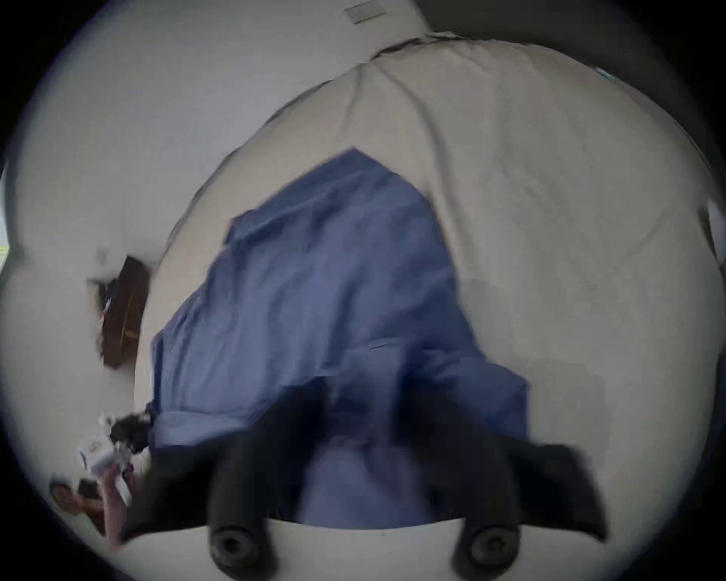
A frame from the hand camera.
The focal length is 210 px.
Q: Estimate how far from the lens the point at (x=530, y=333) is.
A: roughly 89mm
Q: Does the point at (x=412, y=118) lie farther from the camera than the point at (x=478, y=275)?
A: yep
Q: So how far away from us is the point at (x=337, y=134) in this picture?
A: roughly 265mm
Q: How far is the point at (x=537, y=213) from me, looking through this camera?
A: roughly 104mm
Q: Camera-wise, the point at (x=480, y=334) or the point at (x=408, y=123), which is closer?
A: the point at (x=480, y=334)
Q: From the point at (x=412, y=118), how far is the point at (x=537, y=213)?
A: roughly 191mm
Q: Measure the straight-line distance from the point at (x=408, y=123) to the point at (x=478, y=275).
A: roughly 207mm
